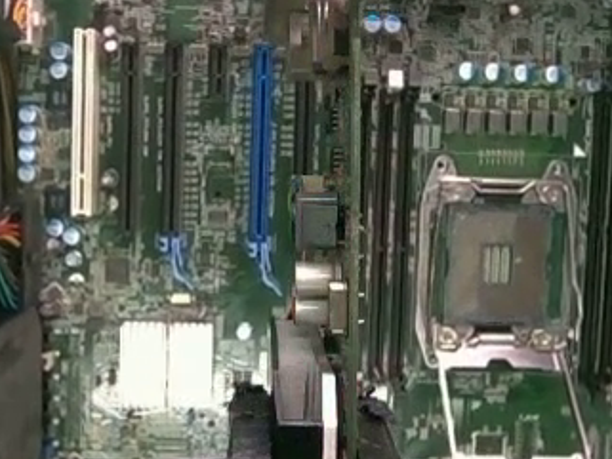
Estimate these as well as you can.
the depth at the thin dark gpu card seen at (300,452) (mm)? 131 mm
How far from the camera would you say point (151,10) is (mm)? 344 mm
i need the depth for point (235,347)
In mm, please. 364 mm
